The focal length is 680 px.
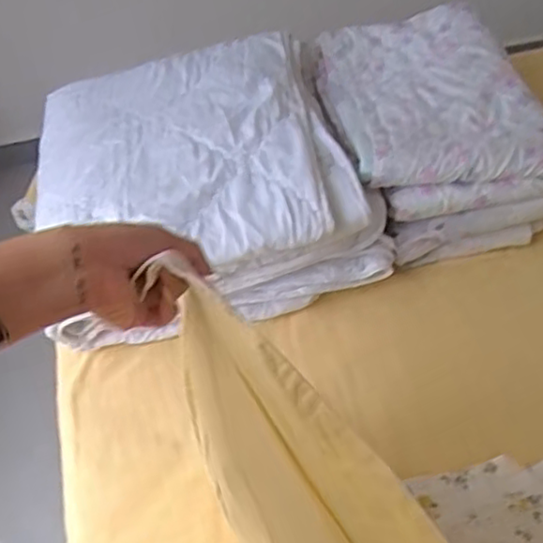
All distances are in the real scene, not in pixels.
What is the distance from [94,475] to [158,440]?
0.346ft

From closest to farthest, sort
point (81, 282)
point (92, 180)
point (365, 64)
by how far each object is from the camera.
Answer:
point (81, 282) → point (92, 180) → point (365, 64)

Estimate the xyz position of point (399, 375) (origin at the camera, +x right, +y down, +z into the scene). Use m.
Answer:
(0.192, 0.156, 1.023)

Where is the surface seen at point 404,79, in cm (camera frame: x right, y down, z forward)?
(22.9, -33.0, 119.0)

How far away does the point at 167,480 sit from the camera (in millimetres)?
942

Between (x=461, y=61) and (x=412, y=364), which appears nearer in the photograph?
(x=412, y=364)

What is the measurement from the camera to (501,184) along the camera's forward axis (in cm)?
105.2

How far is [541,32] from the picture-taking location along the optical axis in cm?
173.3

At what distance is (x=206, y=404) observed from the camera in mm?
615

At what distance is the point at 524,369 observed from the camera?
1163 millimetres

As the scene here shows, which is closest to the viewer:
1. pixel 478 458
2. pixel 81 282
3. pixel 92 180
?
pixel 81 282

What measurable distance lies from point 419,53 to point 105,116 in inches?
21.83

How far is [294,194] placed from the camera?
3.206 feet

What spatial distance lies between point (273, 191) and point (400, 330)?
297mm

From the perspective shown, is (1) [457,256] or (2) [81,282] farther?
(1) [457,256]

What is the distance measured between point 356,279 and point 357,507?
65.7 cm

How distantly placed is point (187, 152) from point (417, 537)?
761 millimetres

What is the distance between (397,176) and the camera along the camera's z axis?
1028 millimetres

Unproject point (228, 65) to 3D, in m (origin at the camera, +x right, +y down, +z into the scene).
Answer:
(-0.073, -0.346, 1.151)

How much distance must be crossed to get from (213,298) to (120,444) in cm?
58.1

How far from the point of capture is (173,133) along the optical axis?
107.5 cm

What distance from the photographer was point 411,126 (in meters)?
1.090
